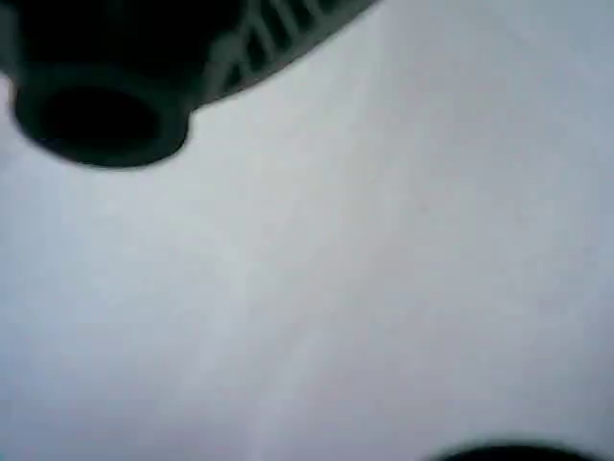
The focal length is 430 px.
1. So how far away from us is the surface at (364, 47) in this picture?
That's 0.188 meters.
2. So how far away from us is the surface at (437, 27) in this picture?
That's 0.185 meters.
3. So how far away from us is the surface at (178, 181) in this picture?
That's 0.207 meters.
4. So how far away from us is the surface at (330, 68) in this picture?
That's 0.190 meters.
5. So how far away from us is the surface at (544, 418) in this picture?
That's 0.245 meters.
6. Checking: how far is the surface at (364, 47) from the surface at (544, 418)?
Straight line: 0.223 meters.
